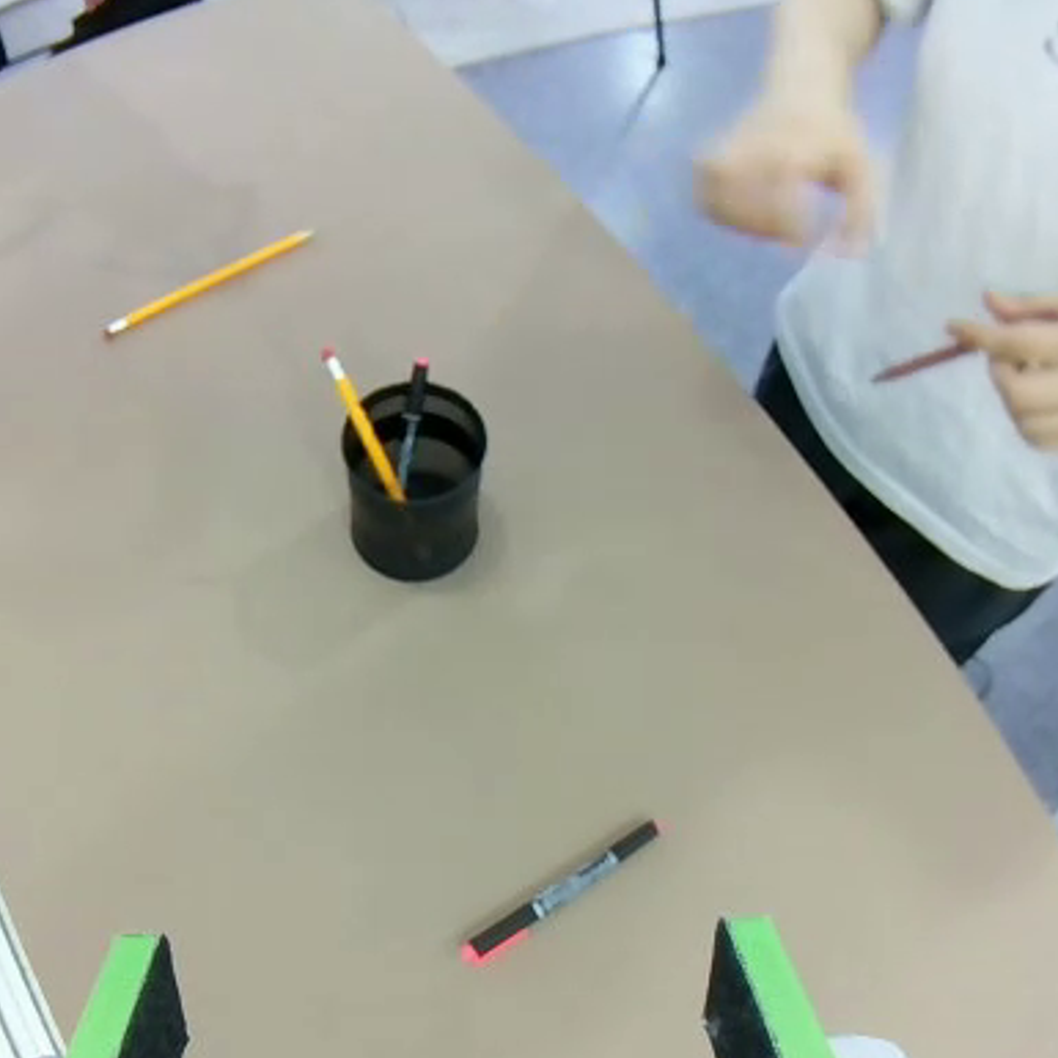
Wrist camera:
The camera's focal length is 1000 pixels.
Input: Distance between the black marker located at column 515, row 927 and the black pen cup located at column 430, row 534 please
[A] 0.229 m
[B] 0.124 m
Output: [A] 0.229 m
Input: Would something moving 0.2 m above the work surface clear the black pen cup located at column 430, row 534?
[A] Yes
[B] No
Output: [A] Yes
